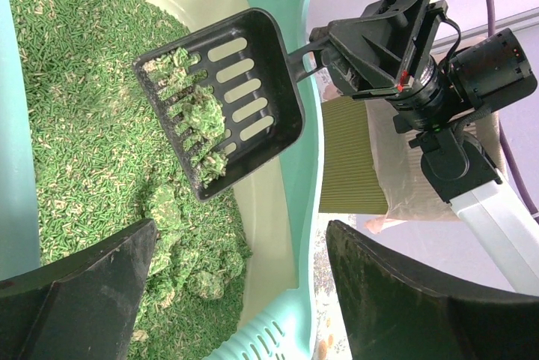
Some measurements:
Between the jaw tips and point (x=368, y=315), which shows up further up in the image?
The jaw tips
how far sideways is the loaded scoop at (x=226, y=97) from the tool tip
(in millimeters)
Left 12 mm
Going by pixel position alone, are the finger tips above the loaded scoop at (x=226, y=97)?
No
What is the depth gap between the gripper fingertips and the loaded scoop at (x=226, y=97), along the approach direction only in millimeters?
115 mm
